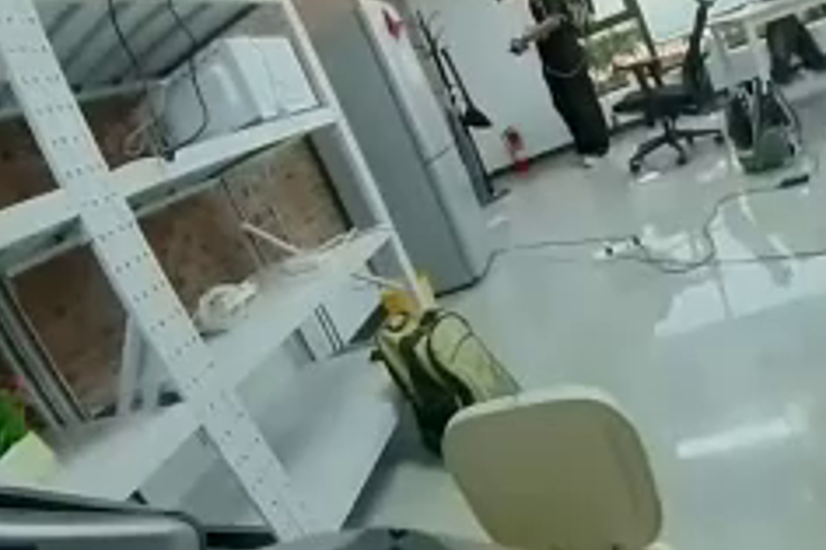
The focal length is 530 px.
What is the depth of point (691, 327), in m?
1.473
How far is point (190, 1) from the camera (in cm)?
120.3
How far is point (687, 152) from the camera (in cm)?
311.5
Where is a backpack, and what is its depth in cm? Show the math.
Pixel: (439, 362)
Edge pixels: (403, 391), (479, 334)
Apparent size = √((479 − 403)² + (391 − 334)²) = 95 px
Real size ≈ 26.4 cm
Distance from the camera = focal length × real size / apparent size = 530 × 26.4 / 95 = 147.3 cm
